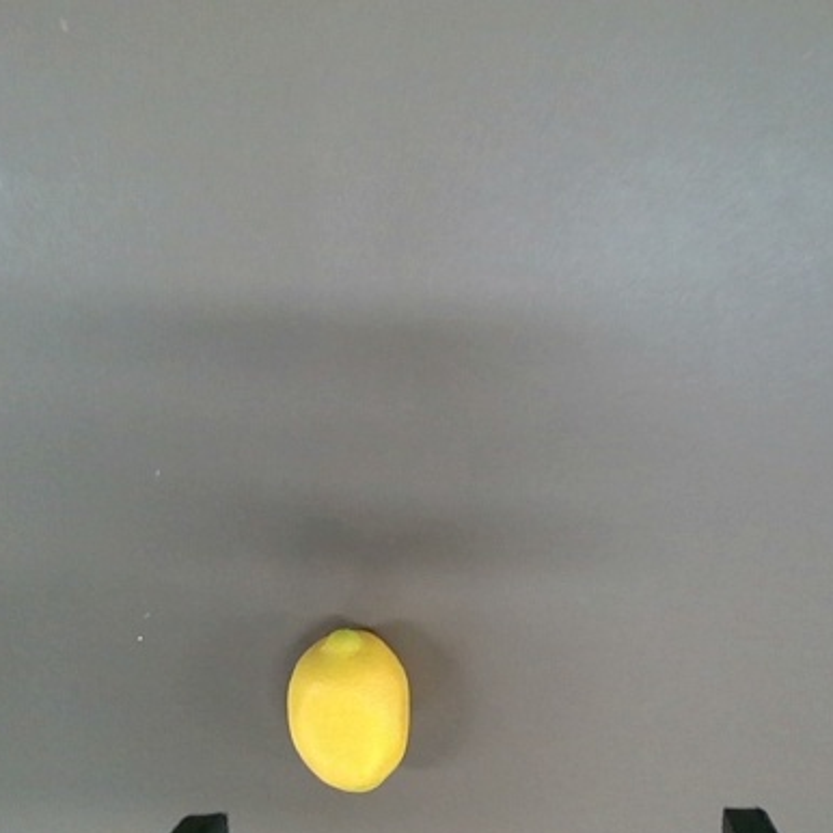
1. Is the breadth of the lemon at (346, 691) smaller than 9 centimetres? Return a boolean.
True
